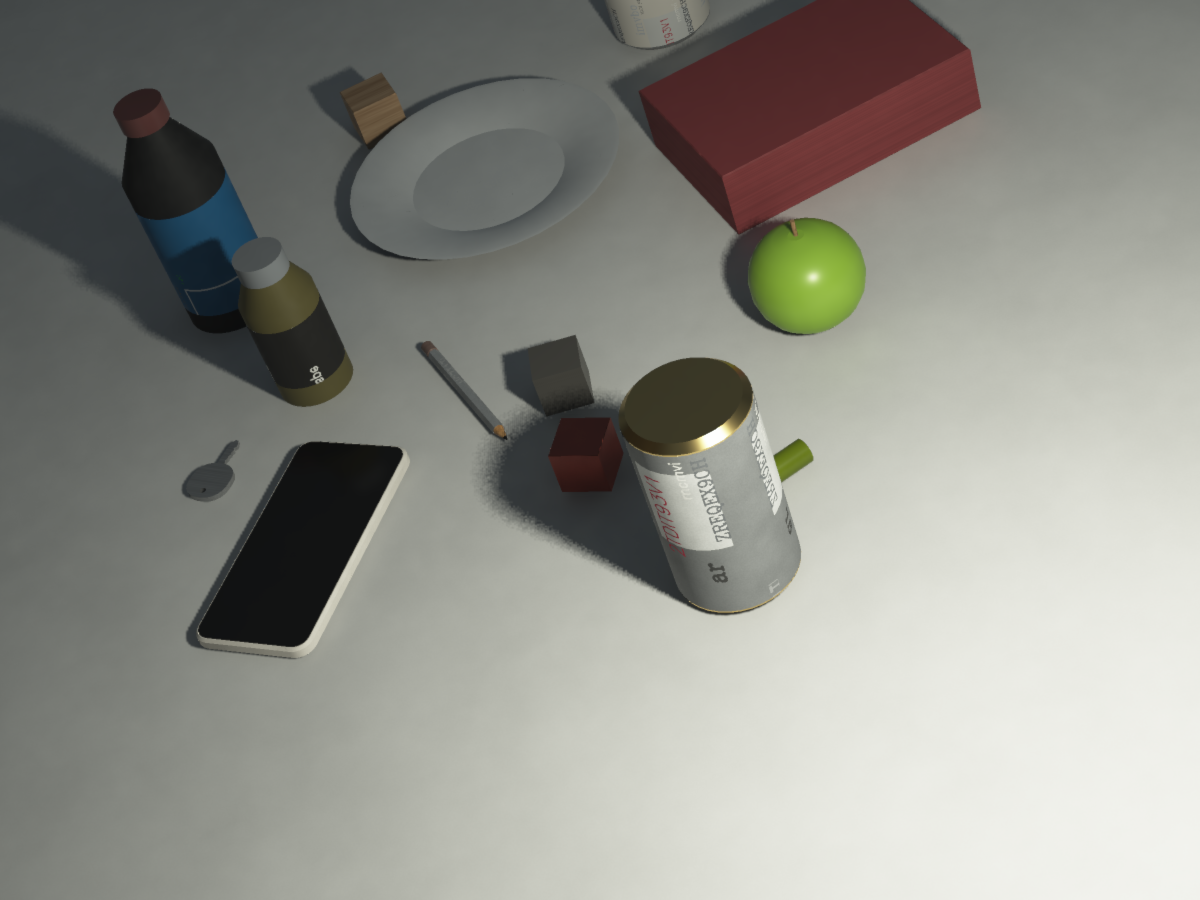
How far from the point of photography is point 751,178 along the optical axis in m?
1.35

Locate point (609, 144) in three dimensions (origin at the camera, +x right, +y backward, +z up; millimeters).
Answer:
(6, -1446, 191)

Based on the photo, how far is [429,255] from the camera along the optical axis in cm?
141.4

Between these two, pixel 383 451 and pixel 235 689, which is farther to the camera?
pixel 383 451

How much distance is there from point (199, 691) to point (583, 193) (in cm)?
39.9

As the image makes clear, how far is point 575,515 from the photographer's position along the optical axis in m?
1.24

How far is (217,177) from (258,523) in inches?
8.85

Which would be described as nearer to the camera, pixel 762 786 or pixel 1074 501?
pixel 762 786

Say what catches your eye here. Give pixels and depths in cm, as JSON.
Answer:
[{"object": "phone", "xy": [303, 549], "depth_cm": 126.8}, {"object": "cube", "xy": [560, 375], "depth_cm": 128.5}]

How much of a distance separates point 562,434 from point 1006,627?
0.890 feet

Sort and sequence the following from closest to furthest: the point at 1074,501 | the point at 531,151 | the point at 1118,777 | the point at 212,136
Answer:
the point at 1118,777, the point at 1074,501, the point at 531,151, the point at 212,136

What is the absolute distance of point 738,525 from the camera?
43.99 inches

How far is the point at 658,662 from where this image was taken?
1.15 m

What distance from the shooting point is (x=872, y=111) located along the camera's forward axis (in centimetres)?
136.1

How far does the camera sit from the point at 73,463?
138.7 centimetres

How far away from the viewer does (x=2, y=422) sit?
1.43 m

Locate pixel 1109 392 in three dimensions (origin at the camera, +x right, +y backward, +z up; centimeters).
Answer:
(26.4, -120.2, 3.0)

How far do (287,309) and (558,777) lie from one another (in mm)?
348
